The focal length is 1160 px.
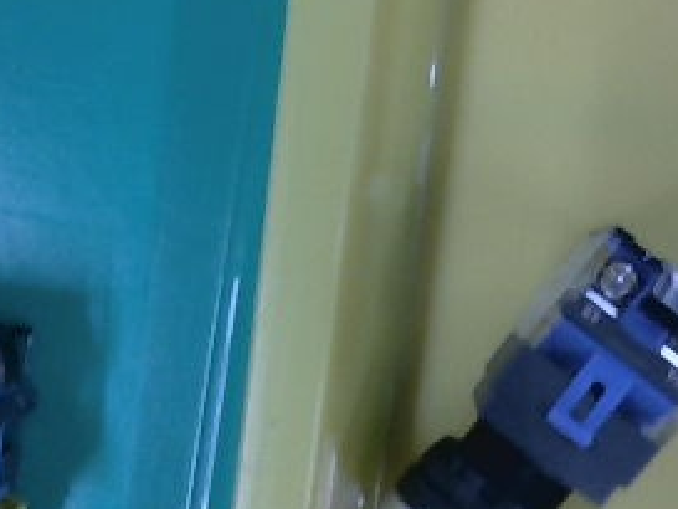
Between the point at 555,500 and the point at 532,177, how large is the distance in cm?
6.1

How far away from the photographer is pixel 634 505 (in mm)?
222

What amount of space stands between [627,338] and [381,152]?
53mm

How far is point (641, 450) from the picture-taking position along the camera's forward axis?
0.184 m

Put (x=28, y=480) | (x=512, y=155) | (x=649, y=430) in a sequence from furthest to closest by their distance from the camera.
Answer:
1. (x=28, y=480)
2. (x=512, y=155)
3. (x=649, y=430)

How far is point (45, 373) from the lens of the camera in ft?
0.766

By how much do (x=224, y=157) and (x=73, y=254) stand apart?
0.036 meters

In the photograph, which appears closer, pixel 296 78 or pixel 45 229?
pixel 296 78

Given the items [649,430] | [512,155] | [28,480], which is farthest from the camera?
[28,480]

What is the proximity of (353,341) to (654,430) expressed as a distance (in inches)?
2.13

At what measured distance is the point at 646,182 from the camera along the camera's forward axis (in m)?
0.213

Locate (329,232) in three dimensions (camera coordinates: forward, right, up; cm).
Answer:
(19.3, -0.2, 0.4)

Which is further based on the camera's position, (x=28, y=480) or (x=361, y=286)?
(x=28, y=480)

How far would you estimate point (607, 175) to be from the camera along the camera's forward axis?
214mm

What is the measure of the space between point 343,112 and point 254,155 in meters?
0.037

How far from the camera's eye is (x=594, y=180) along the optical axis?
0.704 ft

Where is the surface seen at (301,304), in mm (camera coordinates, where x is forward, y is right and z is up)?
(195, -6, -8)

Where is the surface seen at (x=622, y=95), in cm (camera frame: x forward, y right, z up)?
(21.2, 5.2, 2.9)

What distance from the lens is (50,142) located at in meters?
0.227

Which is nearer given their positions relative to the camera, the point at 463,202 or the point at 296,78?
the point at 296,78

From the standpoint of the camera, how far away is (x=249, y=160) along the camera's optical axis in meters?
0.223

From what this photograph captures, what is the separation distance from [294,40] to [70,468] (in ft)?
0.334

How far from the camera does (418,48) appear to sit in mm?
210
